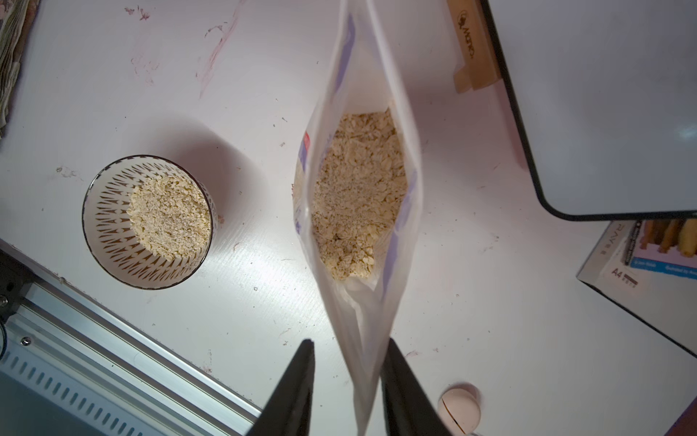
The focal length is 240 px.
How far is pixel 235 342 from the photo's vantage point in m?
0.296

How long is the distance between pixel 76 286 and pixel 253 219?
0.726 feet

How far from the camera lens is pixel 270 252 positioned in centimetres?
28.4

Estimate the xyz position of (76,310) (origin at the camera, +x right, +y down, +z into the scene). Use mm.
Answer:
(-317, 106, 289)

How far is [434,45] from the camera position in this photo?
26.3 centimetres

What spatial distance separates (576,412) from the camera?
12.32 inches

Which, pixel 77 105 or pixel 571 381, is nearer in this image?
pixel 77 105

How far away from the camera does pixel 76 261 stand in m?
0.282

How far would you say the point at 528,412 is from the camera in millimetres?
312

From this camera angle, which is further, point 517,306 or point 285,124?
point 517,306

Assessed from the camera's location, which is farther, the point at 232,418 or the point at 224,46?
the point at 232,418

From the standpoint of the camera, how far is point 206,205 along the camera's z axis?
0.244m

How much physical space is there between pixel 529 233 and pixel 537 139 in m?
0.118

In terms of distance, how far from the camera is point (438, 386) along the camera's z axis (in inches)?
12.07

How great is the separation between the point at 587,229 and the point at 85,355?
2.018 feet

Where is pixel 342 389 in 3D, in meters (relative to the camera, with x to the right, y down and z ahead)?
(-0.002, 0.204, 0.305)

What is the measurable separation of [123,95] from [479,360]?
50.0cm

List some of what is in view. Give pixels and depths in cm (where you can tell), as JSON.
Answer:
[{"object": "bowl", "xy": [109, 233], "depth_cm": 23.3}, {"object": "pouch", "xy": [358, 313]}]
